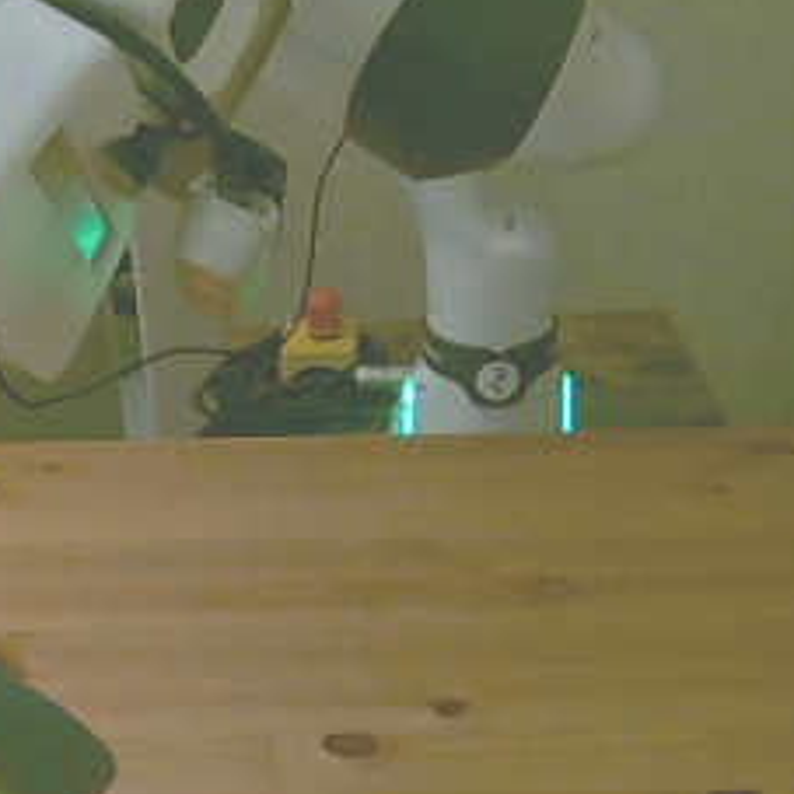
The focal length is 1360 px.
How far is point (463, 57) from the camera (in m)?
0.436
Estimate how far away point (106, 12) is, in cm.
30.2
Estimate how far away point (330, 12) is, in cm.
44.1
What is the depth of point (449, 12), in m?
0.433
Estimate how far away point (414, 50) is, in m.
0.440
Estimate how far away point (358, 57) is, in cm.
44.8
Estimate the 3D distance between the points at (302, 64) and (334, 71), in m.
0.012
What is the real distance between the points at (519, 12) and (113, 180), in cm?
14.2
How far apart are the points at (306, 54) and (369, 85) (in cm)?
2.4
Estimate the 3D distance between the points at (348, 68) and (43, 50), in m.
0.183
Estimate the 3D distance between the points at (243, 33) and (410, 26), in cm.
9.3
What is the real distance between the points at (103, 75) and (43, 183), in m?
0.032
